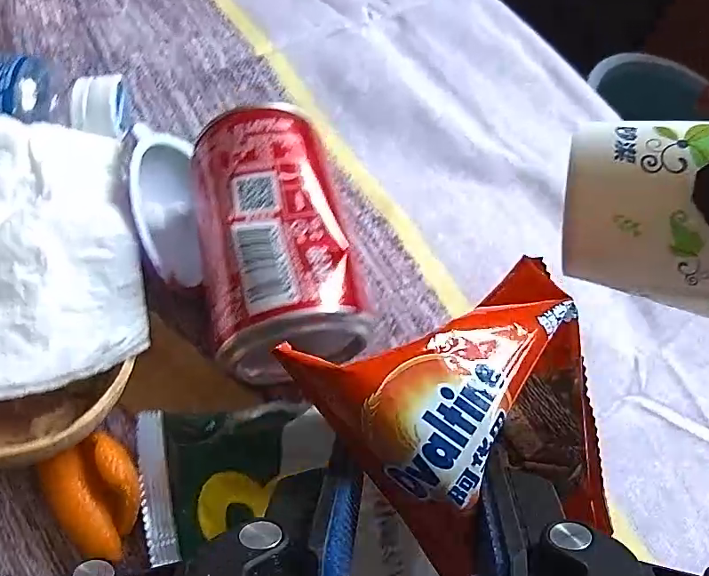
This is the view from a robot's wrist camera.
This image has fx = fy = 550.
### Tell me the distance from the viewpoint to pixel (636, 74). I need it in m. Leave out the unit.
0.424

### Is it more than 0.048 m from the camera to the Ovaltine wrapper seen at (469, 406)? (yes/no)
yes

### Which of pixel (31, 28) or pixel (548, 428) is the shorter distance from the camera?
pixel (548, 428)

### Say the depth of pixel (505, 332). I need it in m. Leave out the unit.
0.111

### For the log: distance between pixel (548, 428) and the Ovaltine wrapper seen at (469, 406) in m? Leave out the unit.
0.029

### In this image, is pixel (111, 490) over 0.09 m away from the camera? (yes/no)
yes

